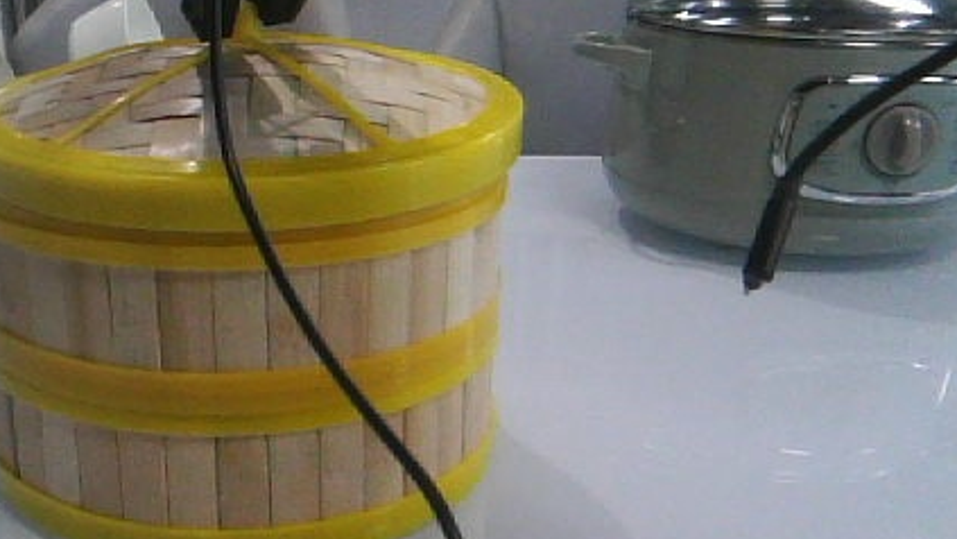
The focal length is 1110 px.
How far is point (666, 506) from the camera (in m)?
0.45
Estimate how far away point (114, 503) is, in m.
0.40
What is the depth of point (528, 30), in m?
1.09
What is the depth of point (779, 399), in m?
0.53
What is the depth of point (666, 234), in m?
0.73
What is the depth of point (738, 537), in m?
0.42
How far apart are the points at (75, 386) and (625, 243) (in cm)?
47.3
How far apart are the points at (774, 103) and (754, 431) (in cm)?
23.9
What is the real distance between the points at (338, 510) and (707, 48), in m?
0.42
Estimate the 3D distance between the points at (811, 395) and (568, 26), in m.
0.66
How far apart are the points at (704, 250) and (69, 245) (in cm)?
48.3
